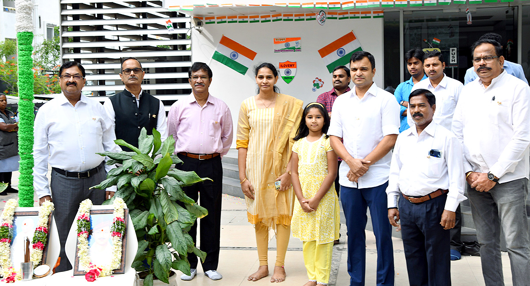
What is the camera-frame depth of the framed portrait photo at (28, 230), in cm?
285.2
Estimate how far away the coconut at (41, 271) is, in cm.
275.8
